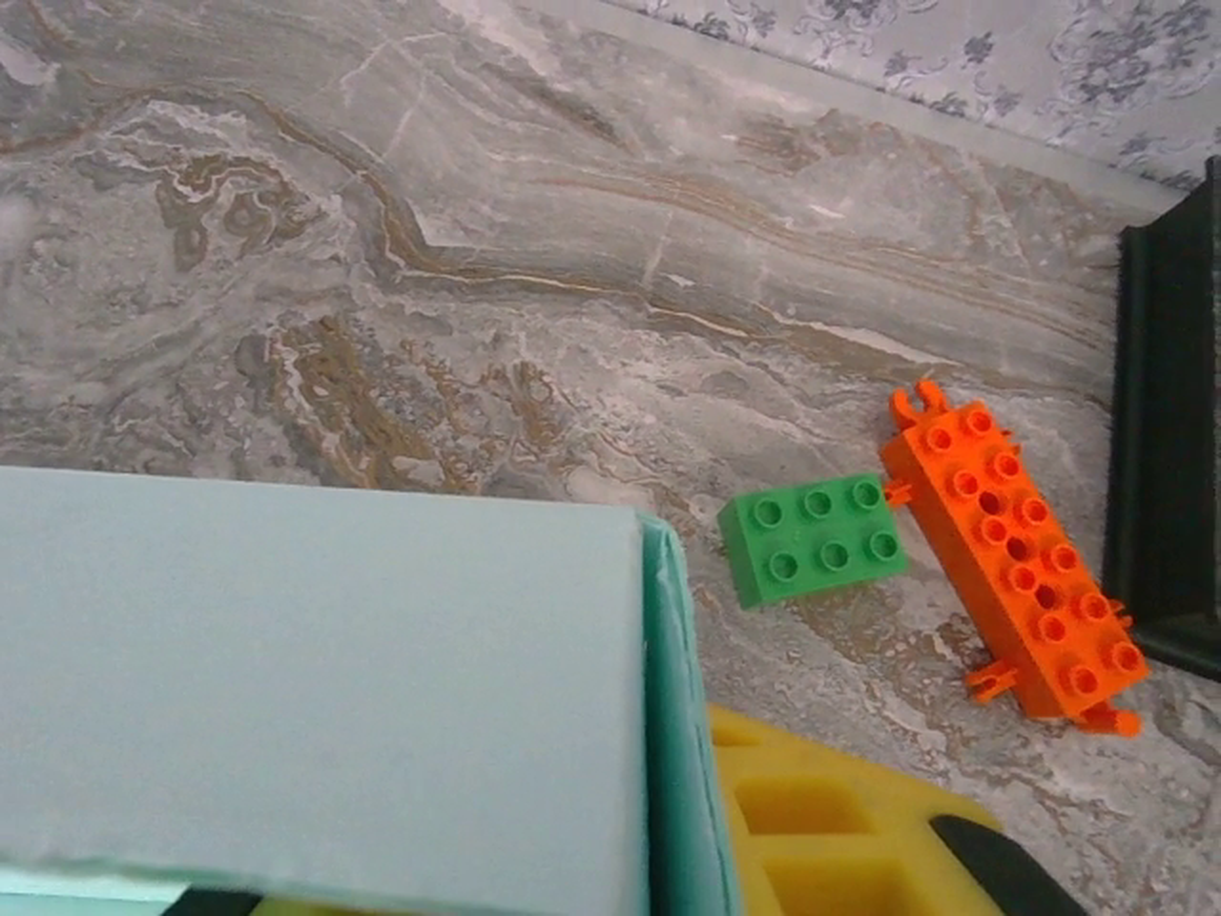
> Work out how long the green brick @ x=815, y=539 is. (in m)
0.050 m
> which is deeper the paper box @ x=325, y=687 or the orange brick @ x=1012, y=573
the orange brick
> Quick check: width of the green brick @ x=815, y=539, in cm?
3.1 cm
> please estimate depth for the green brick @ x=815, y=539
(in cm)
22.0 cm
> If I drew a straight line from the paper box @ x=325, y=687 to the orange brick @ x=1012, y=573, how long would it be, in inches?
8.3 in
